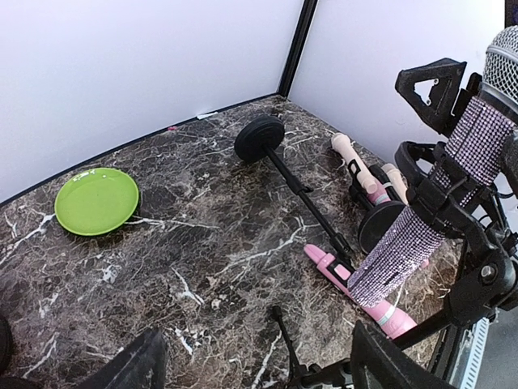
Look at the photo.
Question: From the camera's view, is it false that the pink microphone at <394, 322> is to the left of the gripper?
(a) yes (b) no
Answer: (a) yes

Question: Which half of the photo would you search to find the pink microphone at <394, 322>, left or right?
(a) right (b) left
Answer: (a) right

